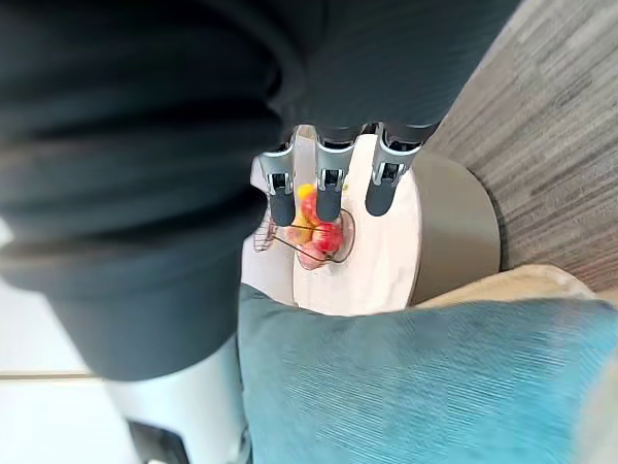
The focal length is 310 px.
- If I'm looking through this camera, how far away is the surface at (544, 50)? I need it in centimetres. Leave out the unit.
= 63.8
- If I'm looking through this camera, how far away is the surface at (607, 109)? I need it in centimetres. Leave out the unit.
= 53.0
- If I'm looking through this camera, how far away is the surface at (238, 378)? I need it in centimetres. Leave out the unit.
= 7.5
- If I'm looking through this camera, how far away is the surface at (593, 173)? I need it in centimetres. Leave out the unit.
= 53.6
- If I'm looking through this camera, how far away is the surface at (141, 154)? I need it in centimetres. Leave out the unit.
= 4.5
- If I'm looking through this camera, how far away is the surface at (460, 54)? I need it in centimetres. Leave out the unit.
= 6.6
